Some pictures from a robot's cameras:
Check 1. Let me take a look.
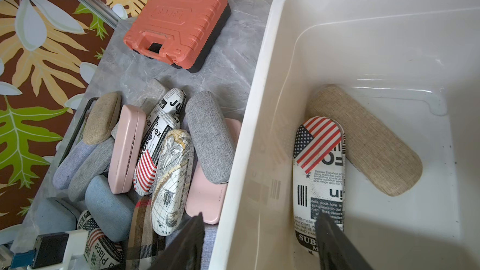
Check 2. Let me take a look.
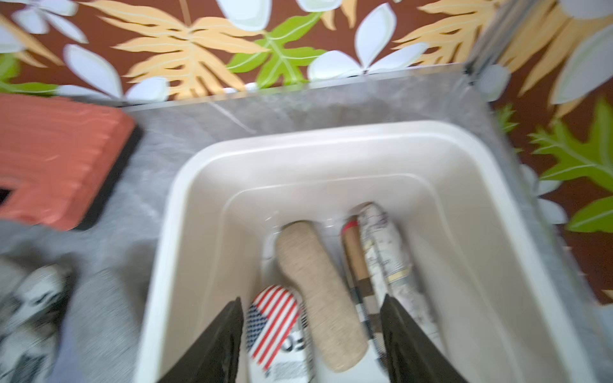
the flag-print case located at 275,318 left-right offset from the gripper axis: Left: 3 cm
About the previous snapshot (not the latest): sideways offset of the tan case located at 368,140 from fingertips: Right: 14 cm
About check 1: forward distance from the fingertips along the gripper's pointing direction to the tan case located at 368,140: 14 cm
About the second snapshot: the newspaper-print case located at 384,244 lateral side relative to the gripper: Right
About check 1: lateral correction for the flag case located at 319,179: Right
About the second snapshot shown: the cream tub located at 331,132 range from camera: 16 cm
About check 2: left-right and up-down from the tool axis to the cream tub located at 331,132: Right: 2 cm, up: 5 cm
